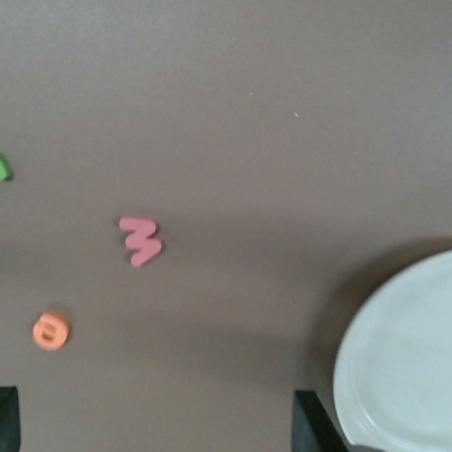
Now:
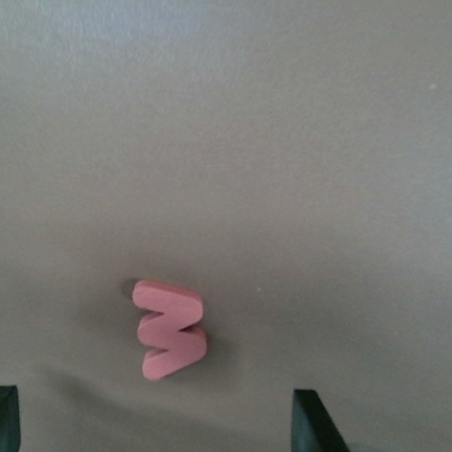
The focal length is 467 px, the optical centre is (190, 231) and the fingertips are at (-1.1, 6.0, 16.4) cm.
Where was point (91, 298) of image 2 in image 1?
[98, 229]
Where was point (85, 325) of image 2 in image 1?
[95, 244]
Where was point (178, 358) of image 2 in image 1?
[147, 253]
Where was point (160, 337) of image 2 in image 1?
[136, 244]
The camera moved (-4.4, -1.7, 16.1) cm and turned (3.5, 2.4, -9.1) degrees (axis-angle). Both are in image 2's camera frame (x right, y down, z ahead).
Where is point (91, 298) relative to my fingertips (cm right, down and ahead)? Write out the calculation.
In image 1: (98, 229)
Lens distortion: small
Without the rotation = (98, 229) rotated by (-3.5, -2.4, 9.1) degrees = (77, 241)
Parallax in y = 241 - 298 = -57 px
Pixels from centre = 241 - 231 = 10 px
Depth = (focal length * move down - pixels from centre * move ahead) / parallax = (467 * (-1.7) - 10 * 16.1) / (-57) = (-793.9 - 161) / (-57) = -954.9 / (-57) = 16.8 cm
Right of the camera = (x - centre x) * depth / focal length = (91 - 190) * 16.8 / 467 = -3.6 cm
Down from the camera = (y - centre y) * depth / focal length = (298 - 231) * 16.8 / 467 = 2.4 cm
Offset = (right, down, depth) - fingertips = (-3.6, 2.4, 16.8) - (-1.1, 6.0, 16.4) = (-2.5, -3.6, 0.4) cm
Is that point where the fingertips would close? no
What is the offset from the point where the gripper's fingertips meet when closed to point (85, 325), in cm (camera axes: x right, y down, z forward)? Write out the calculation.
In image 1: (95, 244)
Lens distortion: small
Without the rotation = (95, 244) rotated by (-3.5, -2.4, 9.1) degrees = (71, 256)
Parallax in y = 256 - 325 = -69 px
Pixels from centre = 256 - 231 = 25 px
Depth = (focal length * move down - pixels from centre * move ahead) / parallax = (467 * (-1.7) - 25 * 16.1) / (-69) = (-793.9 - 402.5) / (-69) = -1196.4 / (-69) = 17.3 cm
Right of the camera = (x - centre x) * depth / focal length = (85 - 190) * 17.3 / 467 = -3.9 cm
Down from the camera = (y - centre y) * depth / focal length = (325 - 231) * 17.3 / 467 = 3.5 cm
Offset = (right, down, depth) - fingertips = (-3.9, 3.5, 17.3) - (-1.1, 6.0, 16.4) = (-2.8, -2.5, 0.9) cm
Is that point where the fingertips would close? no
